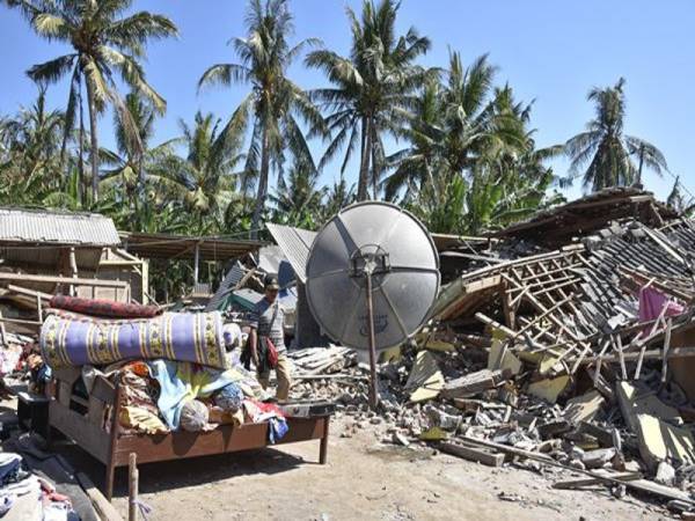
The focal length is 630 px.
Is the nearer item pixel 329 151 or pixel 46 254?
pixel 46 254

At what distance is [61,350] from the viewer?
5.15 metres

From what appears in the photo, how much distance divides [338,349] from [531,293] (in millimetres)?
3699

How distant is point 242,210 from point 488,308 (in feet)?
77.8

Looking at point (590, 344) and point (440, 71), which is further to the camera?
point (440, 71)

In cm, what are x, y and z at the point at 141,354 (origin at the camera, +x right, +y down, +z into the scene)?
(-165, 76, 508)

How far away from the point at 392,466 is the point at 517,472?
124 centimetres

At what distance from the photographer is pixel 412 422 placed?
7938 millimetres

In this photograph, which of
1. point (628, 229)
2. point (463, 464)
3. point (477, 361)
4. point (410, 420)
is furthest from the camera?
point (628, 229)

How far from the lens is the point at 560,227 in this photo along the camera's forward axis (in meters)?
14.6

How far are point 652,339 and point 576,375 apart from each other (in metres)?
1.12

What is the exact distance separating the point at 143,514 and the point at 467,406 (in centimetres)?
490

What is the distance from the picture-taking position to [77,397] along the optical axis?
18.0ft

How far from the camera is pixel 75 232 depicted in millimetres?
15938

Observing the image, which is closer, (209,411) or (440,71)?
(209,411)

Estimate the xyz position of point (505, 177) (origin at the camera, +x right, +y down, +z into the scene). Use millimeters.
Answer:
(6835, -3580, 27297)

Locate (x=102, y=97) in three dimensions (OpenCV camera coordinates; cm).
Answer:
(-919, -610, 2369)

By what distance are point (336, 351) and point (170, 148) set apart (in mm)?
26427

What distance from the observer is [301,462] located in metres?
6.28

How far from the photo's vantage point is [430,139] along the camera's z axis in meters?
27.4

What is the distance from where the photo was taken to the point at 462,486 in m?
5.78

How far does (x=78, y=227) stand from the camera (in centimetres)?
1622

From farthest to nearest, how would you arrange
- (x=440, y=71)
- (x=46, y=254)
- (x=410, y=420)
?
(x=440, y=71)
(x=46, y=254)
(x=410, y=420)
